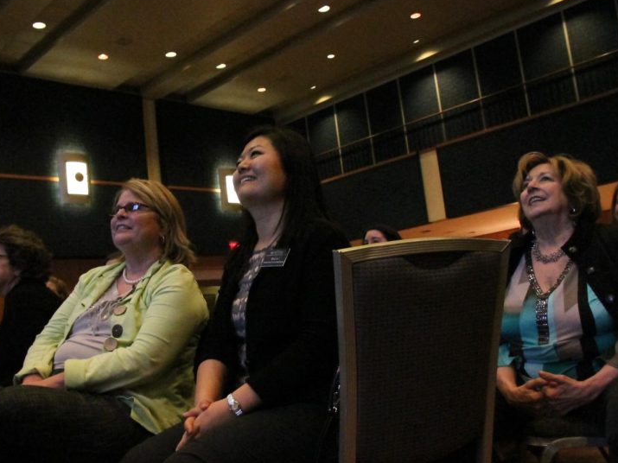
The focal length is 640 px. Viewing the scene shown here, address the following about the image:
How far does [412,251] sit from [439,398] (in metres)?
0.29

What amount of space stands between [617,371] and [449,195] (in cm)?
801

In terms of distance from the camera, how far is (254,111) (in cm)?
1209

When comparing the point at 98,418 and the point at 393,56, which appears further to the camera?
the point at 393,56

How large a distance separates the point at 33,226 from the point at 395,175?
5.45 metres

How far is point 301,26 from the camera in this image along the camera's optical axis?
8.90 meters

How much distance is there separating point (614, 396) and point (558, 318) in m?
0.31

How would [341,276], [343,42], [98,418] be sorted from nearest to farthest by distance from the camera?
[341,276] < [98,418] < [343,42]

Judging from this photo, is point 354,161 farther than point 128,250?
Yes

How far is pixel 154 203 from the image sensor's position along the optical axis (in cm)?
213

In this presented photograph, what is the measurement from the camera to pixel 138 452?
58.7 inches

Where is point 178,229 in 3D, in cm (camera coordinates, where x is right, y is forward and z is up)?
(-44, 217, 1)

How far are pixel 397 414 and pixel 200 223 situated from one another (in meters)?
9.90

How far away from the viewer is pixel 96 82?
10.0 meters

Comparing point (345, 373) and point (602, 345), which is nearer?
point (345, 373)

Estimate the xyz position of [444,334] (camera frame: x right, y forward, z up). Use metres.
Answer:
(0.26, 1.21, -0.20)

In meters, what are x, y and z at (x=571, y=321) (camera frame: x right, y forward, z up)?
(0.74, 1.80, -0.26)

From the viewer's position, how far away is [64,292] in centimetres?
432

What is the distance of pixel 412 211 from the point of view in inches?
391

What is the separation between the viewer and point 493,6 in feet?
29.3

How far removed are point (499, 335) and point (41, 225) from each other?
29.3ft

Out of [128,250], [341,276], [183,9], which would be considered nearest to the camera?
[341,276]

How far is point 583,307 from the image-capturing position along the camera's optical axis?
1778mm
